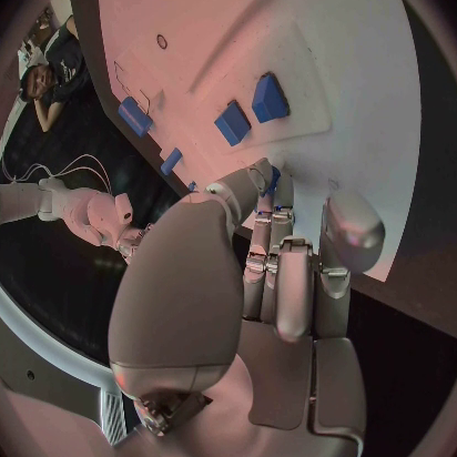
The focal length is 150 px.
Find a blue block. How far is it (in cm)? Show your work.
Position in the image: (234, 125)
Endpoints: (224, 111), (243, 138)
Size in pixels = √((243 - 224)² + (138 - 111)²) = 33 px
Actual size ≈ 2.1 cm
Distance from the camera = focal length · actual size / size in pixels = 150 · 2.1 / 33 = 9.5 cm
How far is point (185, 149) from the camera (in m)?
0.22
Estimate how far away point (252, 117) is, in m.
0.10
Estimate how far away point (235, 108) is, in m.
0.10
